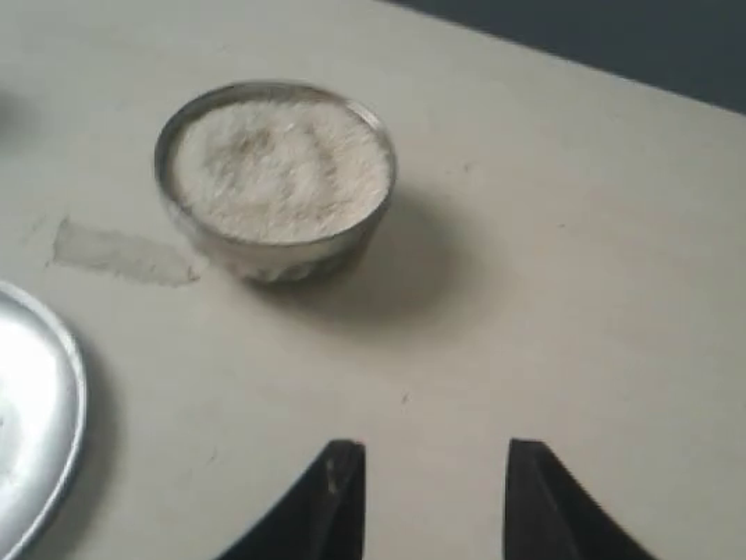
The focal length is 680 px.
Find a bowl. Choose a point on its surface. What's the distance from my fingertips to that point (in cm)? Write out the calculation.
Where the fingertips would meet: pixel (439, 487), depth ≈ 12.0 cm
Bowl: pixel (260, 261), depth ≈ 37.7 cm
Forward = object depth - fingertip depth = 37.7 - 12.0 = 25.7 cm
Right of the fingertips ≈ -9.9 cm
Down from the fingertips ≈ -5.6 cm
Total distance = sqrt(forward^2 + right^2 + down^2) = sqrt(25.7^2 + (-9.9)^2 + (-5.6)^2) = 28.1 cm
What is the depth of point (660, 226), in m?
0.53
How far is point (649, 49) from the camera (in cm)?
63.7
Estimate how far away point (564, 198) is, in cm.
53.2
